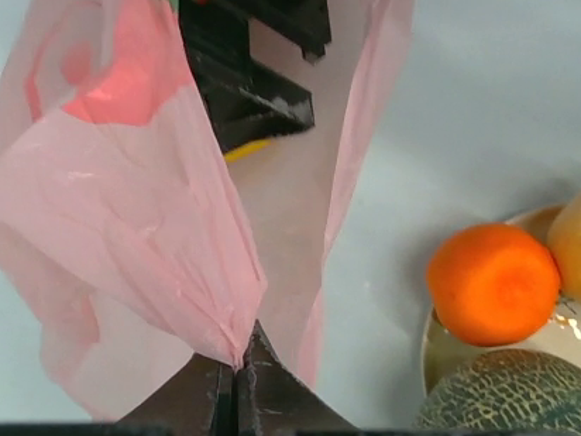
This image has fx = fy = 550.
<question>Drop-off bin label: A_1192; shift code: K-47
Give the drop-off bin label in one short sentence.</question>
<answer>The drop-off bin label is A_1192.</answer>
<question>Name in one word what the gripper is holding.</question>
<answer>Bag</answer>
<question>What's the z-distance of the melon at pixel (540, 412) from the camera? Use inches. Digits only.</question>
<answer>10.4</answer>
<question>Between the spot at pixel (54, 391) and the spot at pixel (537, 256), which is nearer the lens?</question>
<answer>spot at pixel (537, 256)</answer>
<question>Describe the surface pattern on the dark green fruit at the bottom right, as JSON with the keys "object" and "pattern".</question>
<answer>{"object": "dark green fruit", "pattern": "netted pale lines"}</answer>
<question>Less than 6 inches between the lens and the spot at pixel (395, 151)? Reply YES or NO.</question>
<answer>NO</answer>
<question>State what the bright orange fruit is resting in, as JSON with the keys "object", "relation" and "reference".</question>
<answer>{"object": "orange fruit", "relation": "in", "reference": "dish"}</answer>
